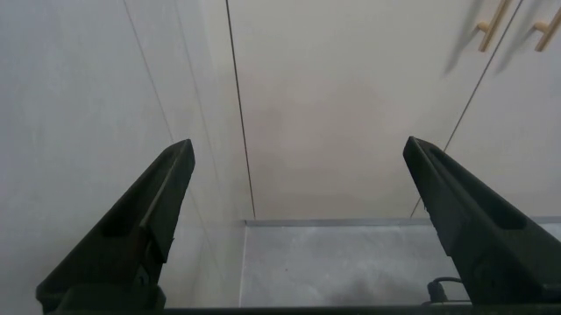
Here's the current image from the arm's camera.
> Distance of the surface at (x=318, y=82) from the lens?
Roughly 50.9 centimeters from the viewpoint.
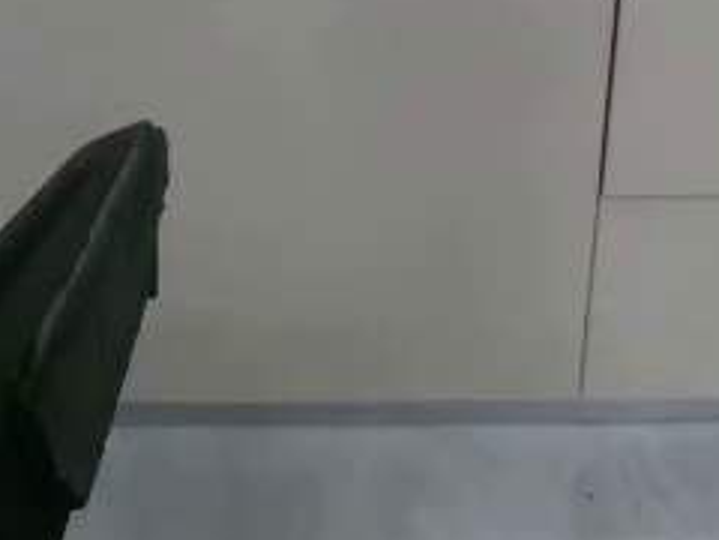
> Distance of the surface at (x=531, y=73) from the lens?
Roughly 44.3 centimeters from the viewpoint.
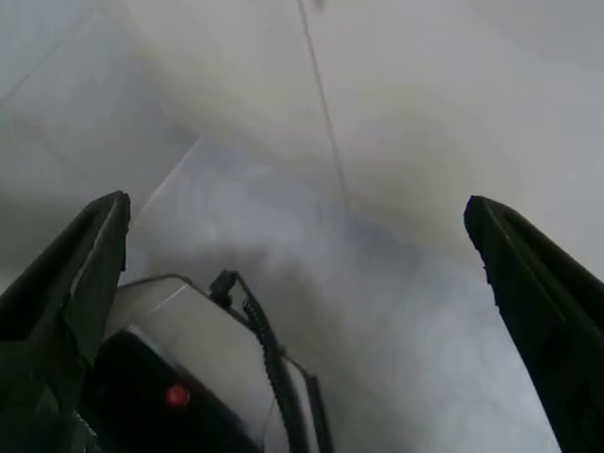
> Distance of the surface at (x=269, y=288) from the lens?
Roughly 85.9 centimeters from the viewpoint.
